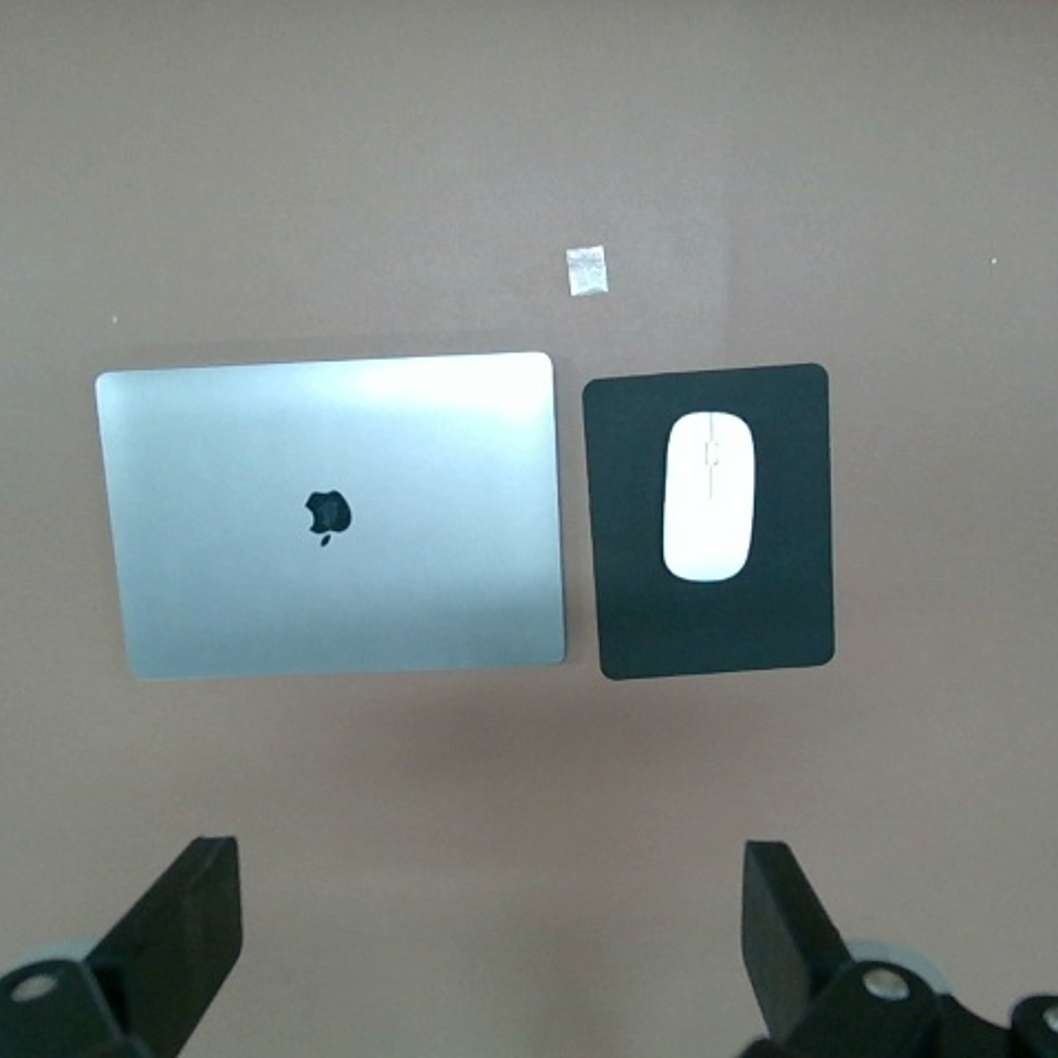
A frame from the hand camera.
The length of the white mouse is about 11.4 cm.
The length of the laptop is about 30.1 cm.
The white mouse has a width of 5.9 cm.
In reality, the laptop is 21.0 cm wide.
